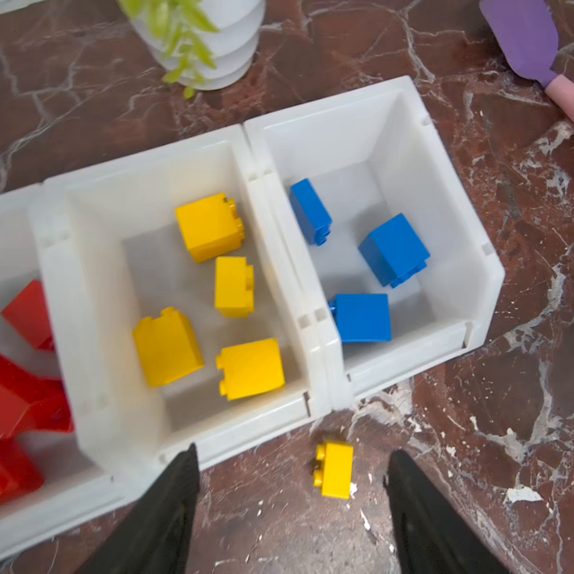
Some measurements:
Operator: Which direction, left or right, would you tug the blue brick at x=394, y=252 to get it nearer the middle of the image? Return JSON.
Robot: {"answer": "left"}
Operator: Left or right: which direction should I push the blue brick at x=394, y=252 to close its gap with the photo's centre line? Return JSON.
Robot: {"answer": "left"}
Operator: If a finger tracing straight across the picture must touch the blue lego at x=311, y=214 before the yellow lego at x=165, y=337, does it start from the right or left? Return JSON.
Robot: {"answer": "right"}
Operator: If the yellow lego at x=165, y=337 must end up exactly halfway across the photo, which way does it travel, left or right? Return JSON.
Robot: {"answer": "right"}
